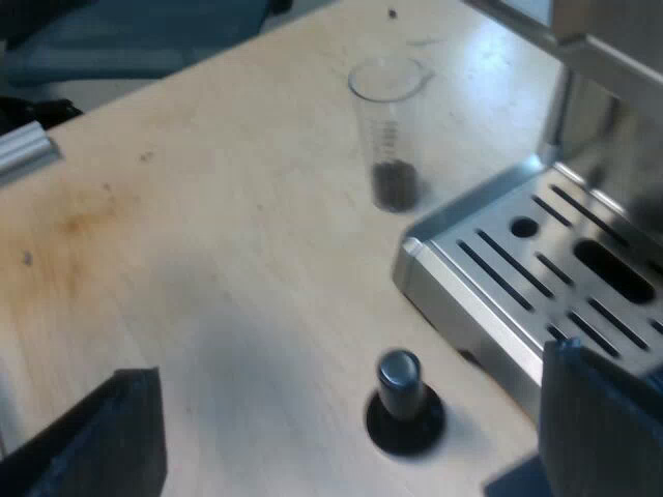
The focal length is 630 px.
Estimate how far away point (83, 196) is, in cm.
56.7
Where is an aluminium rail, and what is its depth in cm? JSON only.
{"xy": [26, 150], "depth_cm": 59.3}
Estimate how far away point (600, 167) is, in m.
0.41
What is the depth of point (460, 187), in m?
0.52
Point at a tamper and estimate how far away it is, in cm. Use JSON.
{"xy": [402, 399], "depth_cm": 35.1}
